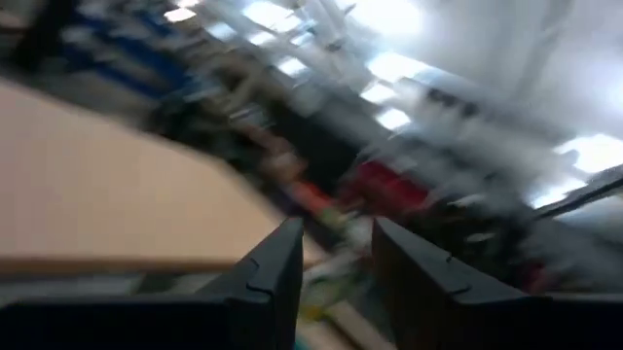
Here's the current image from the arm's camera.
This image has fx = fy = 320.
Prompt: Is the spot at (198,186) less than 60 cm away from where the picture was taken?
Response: No

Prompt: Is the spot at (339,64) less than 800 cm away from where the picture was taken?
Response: Yes

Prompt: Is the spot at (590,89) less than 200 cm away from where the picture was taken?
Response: No

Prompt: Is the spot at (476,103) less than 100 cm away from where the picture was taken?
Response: No

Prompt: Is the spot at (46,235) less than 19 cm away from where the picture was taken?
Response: No

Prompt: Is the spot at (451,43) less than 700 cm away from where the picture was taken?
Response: Yes

